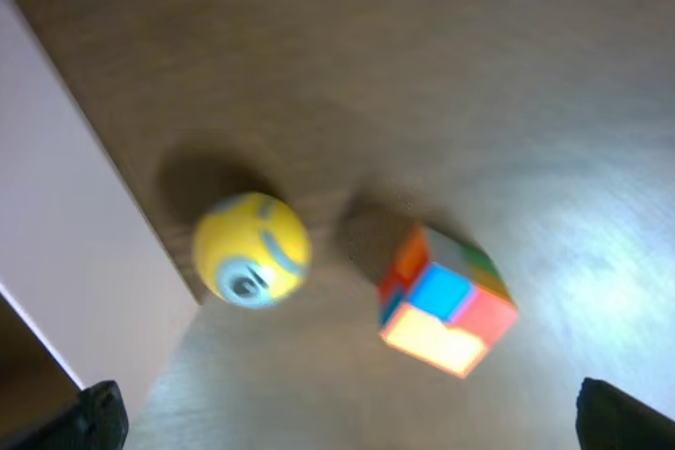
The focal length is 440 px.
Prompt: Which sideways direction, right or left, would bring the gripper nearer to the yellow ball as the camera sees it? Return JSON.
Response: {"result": "left"}

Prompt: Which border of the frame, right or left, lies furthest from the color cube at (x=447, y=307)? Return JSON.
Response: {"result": "left"}

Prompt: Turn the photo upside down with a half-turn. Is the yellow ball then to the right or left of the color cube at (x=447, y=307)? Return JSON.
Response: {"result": "right"}

